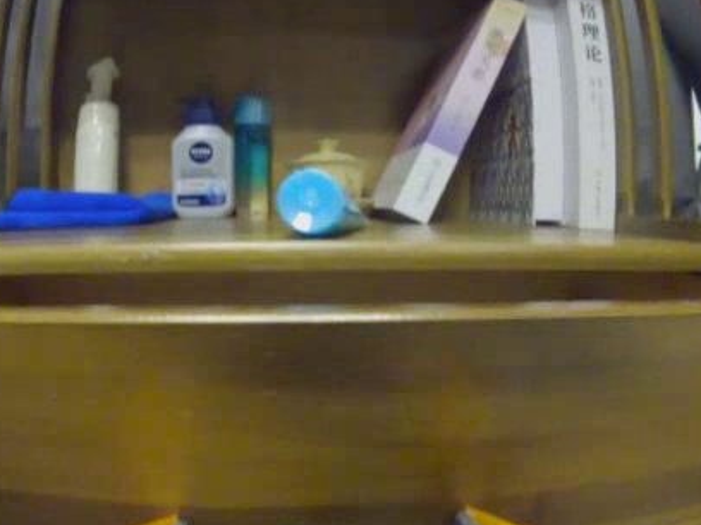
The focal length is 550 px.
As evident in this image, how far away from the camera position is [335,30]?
0.558 metres

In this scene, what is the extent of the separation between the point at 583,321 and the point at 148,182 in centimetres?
51.3

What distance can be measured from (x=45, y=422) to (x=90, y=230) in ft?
0.867

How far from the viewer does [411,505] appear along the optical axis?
0.139m

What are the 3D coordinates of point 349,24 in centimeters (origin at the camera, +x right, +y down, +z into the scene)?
(0.3, -30.3, 55.9)

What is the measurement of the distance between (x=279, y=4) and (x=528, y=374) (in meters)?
0.560

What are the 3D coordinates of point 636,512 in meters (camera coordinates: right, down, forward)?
(0.098, 0.093, 0.148)

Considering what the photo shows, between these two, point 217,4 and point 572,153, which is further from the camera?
point 217,4

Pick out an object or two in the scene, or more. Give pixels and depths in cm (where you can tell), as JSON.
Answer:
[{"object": "white-and-blue bottle", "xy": [205, 160], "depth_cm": 51.8}, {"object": "white spray bottle", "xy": [95, 129], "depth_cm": 49.2}, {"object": "folded blue cloth", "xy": [79, 211], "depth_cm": 40.8}, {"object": "small lidded pot", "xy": [334, 160]}]

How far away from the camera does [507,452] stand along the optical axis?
0.140m

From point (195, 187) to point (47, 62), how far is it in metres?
0.236

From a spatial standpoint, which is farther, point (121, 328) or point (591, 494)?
point (591, 494)

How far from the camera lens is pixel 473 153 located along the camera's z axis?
1.920 feet

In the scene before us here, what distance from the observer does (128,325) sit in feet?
0.410

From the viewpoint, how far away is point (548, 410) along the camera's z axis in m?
0.139

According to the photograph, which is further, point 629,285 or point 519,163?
point 519,163

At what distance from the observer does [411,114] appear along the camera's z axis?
0.578 meters

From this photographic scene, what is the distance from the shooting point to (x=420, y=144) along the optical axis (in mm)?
435
